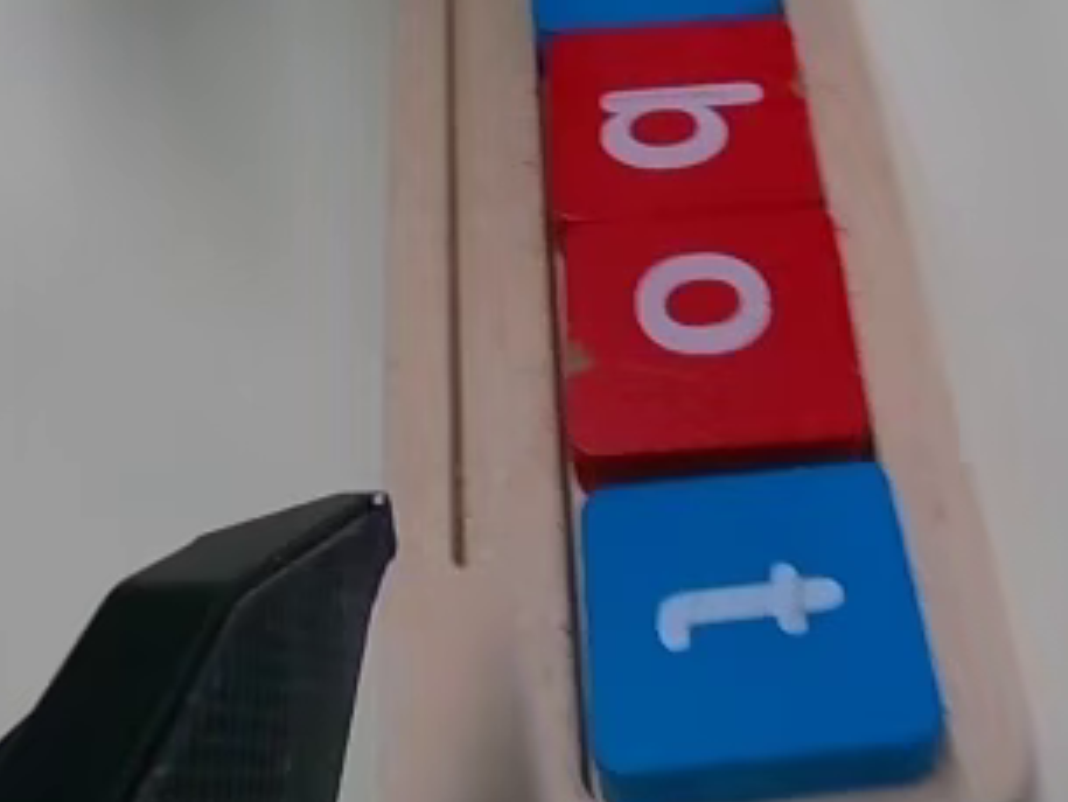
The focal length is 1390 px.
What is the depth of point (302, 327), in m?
0.164
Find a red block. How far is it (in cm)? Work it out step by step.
Pixel: (709, 327)
Opposite edges: (564, 358), (849, 324)
Span in pixels = sqrt((849 - 564)^2 + (358 - 324)^2) = 287 px
Real span ≈ 3.2 cm
Depth = focal length * real span / span in pixels = 1390 * 3.2 / 287 = 15.5 cm
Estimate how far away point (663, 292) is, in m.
0.156
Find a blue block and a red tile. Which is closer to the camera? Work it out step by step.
Blue block: pixel (761, 670), depth ≈ 13.2 cm
Red tile: pixel (670, 117), depth ≈ 16.9 cm
Comparison: 13.2 < 16.9
Closer: blue block
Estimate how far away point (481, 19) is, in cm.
18.5
